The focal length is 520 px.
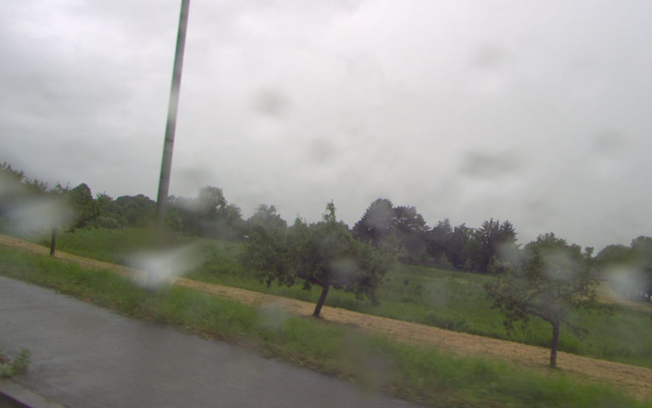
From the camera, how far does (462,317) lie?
1177 inches

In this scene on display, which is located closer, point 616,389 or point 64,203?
point 616,389

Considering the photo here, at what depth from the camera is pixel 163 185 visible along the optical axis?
25.1ft

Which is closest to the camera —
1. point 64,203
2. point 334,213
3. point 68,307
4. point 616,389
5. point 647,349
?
point 68,307

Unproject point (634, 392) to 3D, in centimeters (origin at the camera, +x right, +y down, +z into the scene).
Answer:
(898, 523, 1365)

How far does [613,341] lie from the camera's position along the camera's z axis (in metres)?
25.8

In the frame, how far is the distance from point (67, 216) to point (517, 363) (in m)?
31.2

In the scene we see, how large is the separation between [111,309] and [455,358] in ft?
35.7

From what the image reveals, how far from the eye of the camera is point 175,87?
7751 millimetres

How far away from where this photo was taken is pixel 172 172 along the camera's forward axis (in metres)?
7.77

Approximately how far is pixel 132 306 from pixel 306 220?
1633 cm

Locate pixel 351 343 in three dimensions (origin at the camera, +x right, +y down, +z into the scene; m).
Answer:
(0.77, 3.99, 15.13)

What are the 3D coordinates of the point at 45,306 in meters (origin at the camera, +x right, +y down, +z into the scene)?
(-3.65, 1.32, 7.24)

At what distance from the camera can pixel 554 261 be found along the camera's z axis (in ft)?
55.1

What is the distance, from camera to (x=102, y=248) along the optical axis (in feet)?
190

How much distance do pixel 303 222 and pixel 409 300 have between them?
691 inches

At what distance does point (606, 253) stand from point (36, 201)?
109 ft

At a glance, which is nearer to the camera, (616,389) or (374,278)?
(616,389)

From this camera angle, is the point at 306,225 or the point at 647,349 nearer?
the point at 306,225

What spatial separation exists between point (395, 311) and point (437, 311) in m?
3.70

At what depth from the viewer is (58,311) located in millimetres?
6901

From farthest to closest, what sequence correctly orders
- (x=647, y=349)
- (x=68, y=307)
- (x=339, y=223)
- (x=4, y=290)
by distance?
(x=647, y=349) > (x=339, y=223) > (x=4, y=290) > (x=68, y=307)

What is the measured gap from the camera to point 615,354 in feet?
81.3
